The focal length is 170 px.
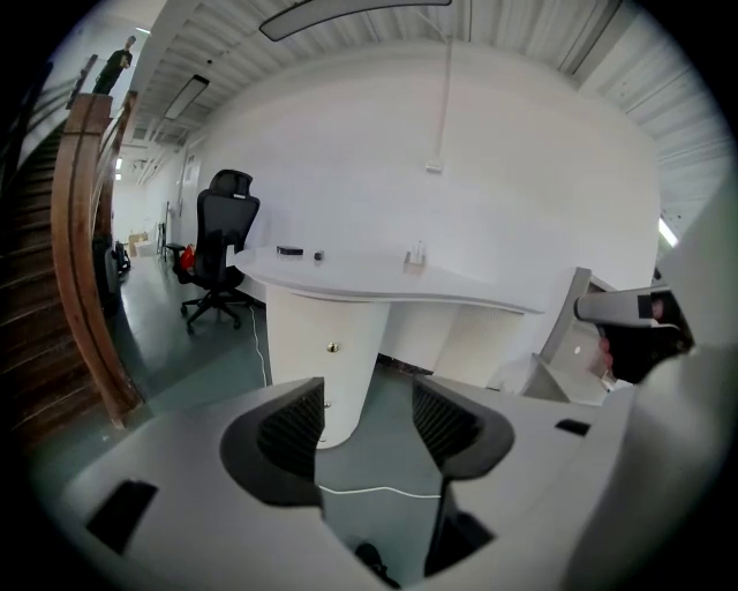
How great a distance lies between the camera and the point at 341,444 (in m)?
0.63

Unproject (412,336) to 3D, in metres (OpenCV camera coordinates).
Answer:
(0.277, 0.266, 1.089)

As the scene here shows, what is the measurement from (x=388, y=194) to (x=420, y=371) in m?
1.15

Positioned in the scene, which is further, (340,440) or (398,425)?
(398,425)

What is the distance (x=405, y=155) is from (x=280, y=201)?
0.94 meters

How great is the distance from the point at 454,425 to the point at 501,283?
102.5 cm

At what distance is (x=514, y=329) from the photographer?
0.59 metres

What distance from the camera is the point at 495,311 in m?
0.60

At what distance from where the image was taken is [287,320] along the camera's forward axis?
0.38 metres

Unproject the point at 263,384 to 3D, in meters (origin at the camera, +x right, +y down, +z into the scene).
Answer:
(-0.605, 0.513, 0.838)

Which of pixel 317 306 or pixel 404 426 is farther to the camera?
pixel 404 426

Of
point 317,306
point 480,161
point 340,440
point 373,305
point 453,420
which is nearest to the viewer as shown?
point 453,420

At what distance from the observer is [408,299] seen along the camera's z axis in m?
0.34

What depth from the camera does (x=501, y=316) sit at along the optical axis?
1.949 ft

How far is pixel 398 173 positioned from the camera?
857 mm

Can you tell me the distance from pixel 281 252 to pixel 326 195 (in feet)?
2.46

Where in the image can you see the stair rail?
(87, 255)

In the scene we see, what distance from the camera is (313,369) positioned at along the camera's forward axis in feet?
1.37
